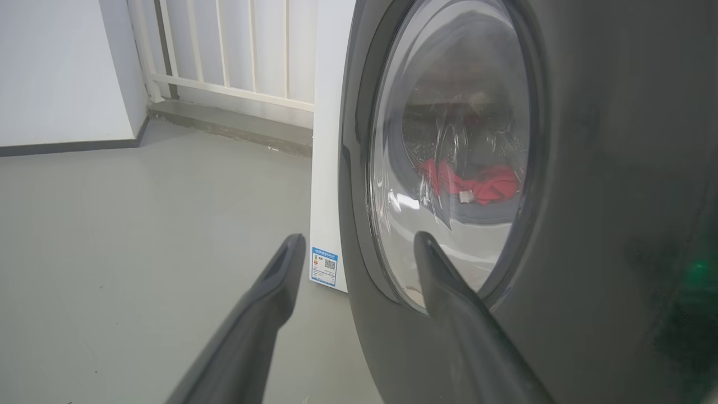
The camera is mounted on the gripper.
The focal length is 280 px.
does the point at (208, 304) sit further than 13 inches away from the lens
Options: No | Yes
Yes
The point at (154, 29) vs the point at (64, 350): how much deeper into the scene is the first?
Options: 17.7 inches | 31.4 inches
31.4 inches
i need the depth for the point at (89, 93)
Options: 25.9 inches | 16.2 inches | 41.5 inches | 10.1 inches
41.5 inches
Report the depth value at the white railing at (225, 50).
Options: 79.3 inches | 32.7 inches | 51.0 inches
51.0 inches
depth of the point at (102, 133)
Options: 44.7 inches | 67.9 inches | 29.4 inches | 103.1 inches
44.7 inches
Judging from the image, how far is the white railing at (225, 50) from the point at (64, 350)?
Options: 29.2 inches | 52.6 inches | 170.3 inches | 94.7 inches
52.6 inches
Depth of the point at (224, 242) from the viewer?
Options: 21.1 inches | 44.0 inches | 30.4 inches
30.4 inches
